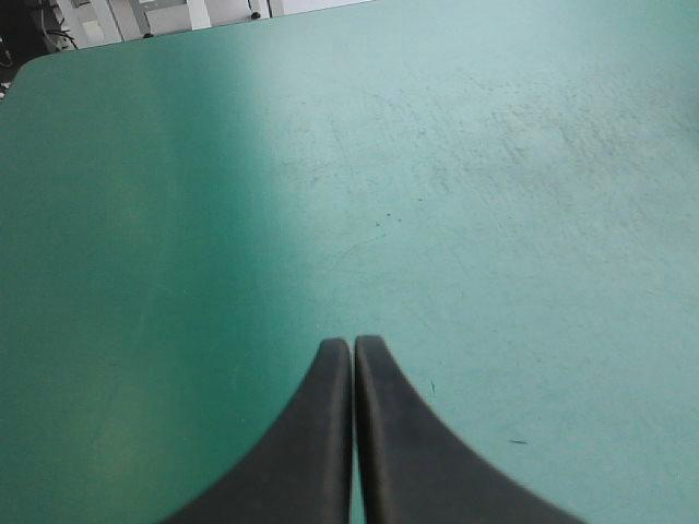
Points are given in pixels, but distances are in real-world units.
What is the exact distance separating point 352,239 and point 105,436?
0.180 meters

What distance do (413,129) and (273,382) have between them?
0.252m

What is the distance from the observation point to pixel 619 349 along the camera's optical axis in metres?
0.285

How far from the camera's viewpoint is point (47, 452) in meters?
0.264

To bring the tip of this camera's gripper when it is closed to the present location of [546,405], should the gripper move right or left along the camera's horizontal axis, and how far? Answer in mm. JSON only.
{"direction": "right", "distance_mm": 97}

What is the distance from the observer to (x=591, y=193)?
374mm

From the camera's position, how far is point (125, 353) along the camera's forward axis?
0.303 metres

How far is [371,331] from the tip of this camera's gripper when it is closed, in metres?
0.185

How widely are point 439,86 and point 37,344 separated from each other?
0.376m

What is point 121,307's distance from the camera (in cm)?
32.7

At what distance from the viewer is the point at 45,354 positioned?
306 mm

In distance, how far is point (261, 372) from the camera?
287 mm

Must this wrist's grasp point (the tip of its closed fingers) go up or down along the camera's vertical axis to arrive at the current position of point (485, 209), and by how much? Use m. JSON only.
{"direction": "up", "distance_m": 0.049}

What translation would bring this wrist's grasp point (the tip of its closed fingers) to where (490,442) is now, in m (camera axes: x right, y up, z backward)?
(0.066, -0.065, -0.133)

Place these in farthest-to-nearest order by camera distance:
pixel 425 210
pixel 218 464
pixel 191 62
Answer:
pixel 191 62 → pixel 425 210 → pixel 218 464

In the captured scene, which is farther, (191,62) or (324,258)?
(191,62)

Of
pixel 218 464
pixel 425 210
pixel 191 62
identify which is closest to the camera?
pixel 218 464

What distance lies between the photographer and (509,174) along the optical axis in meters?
0.398

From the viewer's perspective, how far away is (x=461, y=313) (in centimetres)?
30.7

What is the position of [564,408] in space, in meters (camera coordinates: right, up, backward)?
(0.106, -0.084, -0.263)

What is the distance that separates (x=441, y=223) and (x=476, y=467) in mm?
302

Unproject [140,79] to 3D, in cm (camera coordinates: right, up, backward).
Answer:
(-20.2, 15.5, -53.8)

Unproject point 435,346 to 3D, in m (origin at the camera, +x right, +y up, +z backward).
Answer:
(0.049, -0.061, -0.293)

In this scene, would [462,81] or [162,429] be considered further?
[462,81]

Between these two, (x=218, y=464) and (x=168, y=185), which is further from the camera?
(x=168, y=185)

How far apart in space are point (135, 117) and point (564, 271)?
1.238 feet

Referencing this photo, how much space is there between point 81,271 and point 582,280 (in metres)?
0.311
